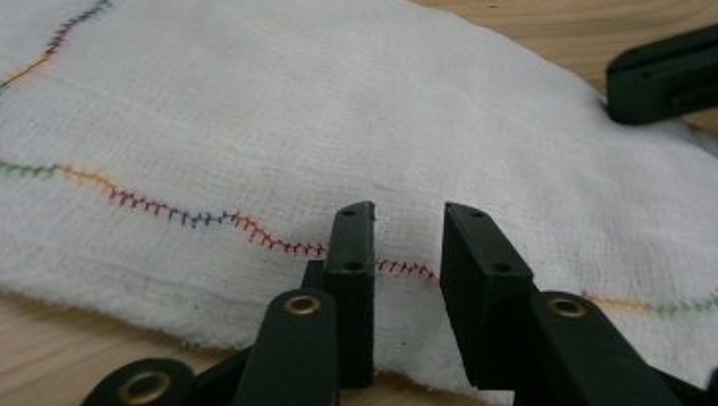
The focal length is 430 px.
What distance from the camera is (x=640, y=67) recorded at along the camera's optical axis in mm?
163

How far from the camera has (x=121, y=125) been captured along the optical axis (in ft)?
0.342

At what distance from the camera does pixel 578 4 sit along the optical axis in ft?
0.772

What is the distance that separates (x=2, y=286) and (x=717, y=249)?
7.41 inches

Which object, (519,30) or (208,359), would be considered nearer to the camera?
(208,359)

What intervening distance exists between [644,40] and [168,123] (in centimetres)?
25.0

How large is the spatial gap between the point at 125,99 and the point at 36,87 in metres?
0.019

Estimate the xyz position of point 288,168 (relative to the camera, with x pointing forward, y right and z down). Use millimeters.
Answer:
(109, -18, -9)

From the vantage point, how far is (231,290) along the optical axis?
0.306 feet

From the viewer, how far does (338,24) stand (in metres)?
0.163

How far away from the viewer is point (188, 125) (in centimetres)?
10.9

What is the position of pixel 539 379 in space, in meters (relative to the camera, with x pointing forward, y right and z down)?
(0.062, 0.027, 0.026)

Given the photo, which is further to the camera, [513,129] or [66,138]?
[513,129]

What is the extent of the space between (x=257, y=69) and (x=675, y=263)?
133 millimetres

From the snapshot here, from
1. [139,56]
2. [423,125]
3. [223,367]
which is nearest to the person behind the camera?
[223,367]

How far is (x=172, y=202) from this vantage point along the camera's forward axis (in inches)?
3.86

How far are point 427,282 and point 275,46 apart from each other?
9.3 centimetres

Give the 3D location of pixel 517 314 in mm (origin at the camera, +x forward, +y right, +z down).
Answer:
(70, 26, 18)

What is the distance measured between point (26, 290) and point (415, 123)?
0.110 metres

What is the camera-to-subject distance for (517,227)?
0.401 feet

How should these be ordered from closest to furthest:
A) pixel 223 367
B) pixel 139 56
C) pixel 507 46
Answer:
pixel 223 367 < pixel 139 56 < pixel 507 46

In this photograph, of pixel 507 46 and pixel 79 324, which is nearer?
pixel 79 324

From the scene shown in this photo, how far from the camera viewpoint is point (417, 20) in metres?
0.176
